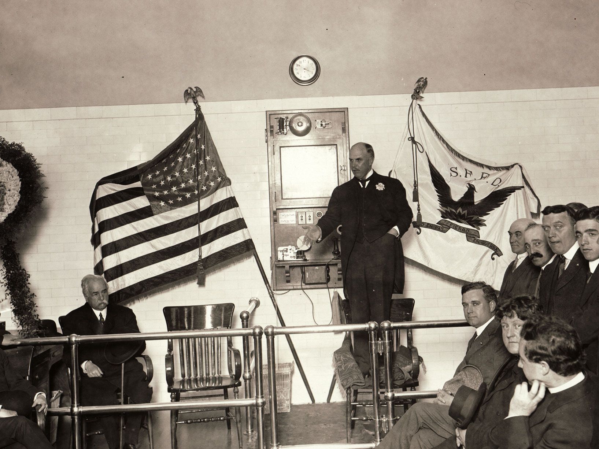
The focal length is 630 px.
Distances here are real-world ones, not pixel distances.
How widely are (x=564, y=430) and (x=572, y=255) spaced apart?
1.40 meters

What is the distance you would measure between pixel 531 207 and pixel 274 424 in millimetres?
3585

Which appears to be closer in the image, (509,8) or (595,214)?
(595,214)

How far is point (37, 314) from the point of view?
244 inches

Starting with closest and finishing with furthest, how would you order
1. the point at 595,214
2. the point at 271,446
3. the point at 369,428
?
the point at 595,214 → the point at 271,446 → the point at 369,428

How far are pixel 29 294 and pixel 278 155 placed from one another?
276cm

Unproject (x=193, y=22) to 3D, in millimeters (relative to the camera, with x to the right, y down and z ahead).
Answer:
(-1084, -2067, 6479)

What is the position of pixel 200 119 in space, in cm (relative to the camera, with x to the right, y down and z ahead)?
(-98, -104, 629)

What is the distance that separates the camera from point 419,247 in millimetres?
6050

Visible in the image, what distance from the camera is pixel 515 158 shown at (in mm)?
6374

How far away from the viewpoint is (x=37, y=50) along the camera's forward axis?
6499 mm

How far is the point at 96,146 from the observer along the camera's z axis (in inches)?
252

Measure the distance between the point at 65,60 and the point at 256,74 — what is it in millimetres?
1965

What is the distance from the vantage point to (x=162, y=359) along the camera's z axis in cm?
631

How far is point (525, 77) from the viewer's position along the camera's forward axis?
646 cm

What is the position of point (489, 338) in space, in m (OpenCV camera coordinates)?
(1.11, 0.67, 3.67)

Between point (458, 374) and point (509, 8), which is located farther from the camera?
point (509, 8)

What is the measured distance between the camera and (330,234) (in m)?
6.21

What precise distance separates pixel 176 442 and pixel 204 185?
8.12 ft

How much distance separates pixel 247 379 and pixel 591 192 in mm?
4169

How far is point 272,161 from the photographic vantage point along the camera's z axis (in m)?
6.37

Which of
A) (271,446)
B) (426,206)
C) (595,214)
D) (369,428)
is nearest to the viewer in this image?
(595,214)

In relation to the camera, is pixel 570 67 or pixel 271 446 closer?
pixel 271 446
